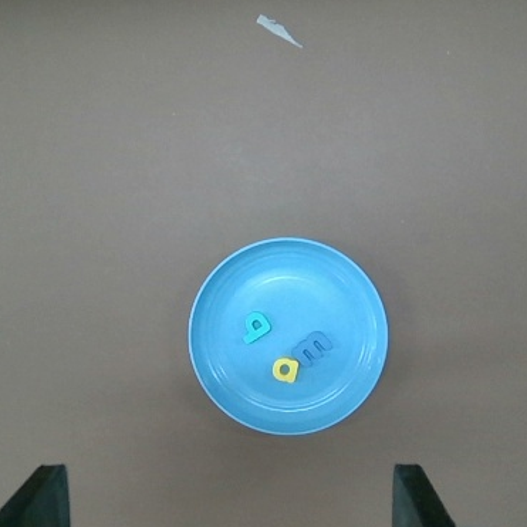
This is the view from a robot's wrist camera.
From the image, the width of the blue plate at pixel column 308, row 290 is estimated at 7.7 inches.
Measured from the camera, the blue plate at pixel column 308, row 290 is 22.1 inches away.
